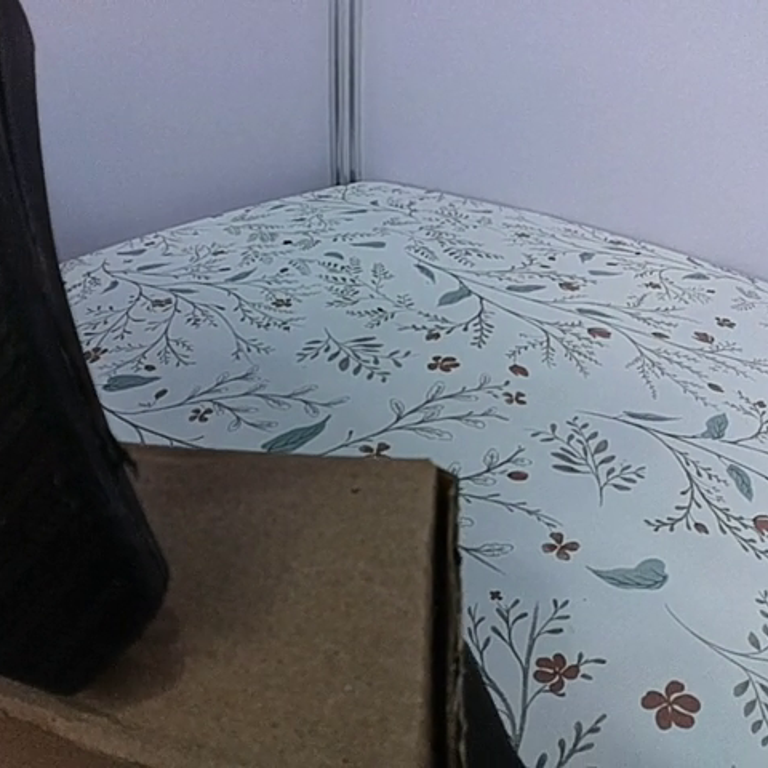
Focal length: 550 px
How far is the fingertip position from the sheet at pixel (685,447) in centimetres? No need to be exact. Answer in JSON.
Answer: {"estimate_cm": 18}
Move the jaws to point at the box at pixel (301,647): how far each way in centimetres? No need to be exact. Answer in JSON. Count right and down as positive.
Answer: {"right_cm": -1, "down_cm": -4}
